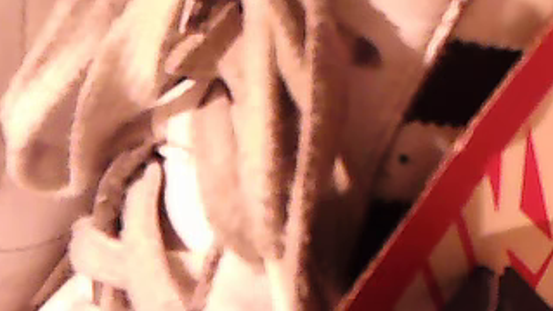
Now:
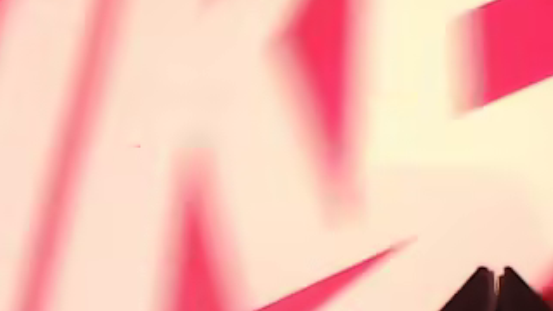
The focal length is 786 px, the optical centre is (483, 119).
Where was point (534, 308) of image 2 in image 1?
on the gripper
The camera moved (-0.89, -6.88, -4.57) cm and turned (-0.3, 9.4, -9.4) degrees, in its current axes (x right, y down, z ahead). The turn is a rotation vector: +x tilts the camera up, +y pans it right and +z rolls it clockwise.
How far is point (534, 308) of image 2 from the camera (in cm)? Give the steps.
Match in image 1: it moves with the camera, so can't triangulate
Depth by eye ~ 11.3 cm
